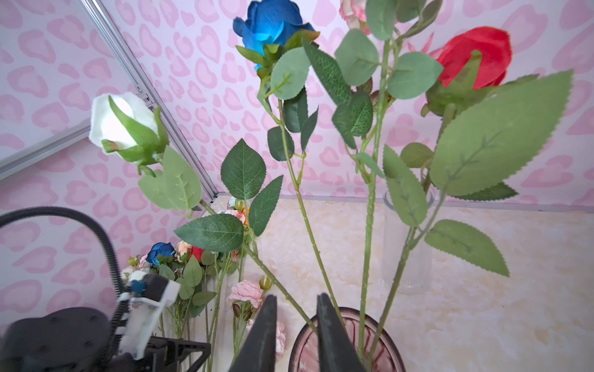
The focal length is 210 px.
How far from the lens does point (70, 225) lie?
540 millimetres

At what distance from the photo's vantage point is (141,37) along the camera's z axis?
0.582 metres

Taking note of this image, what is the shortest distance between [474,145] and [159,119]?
0.736 feet

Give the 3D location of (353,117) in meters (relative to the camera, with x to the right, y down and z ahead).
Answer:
(0.044, -0.049, 0.157)

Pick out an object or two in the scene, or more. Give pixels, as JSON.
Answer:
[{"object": "clear glass vase", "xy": [412, 259]}]

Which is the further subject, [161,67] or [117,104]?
[161,67]

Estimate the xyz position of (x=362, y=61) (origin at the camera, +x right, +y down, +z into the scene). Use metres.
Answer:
(0.045, -0.078, 0.138)

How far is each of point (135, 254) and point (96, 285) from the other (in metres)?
0.111

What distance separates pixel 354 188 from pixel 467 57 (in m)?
0.479

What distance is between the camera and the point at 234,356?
39.6 cm

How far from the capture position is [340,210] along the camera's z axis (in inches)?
23.68

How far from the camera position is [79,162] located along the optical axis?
1.816 ft

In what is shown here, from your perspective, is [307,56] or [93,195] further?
[93,195]

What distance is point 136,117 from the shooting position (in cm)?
16.4

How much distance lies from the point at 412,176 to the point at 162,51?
729 millimetres

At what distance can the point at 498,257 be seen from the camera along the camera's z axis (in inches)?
5.27

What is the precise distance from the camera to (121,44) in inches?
23.65

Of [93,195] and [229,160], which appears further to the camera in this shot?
[93,195]
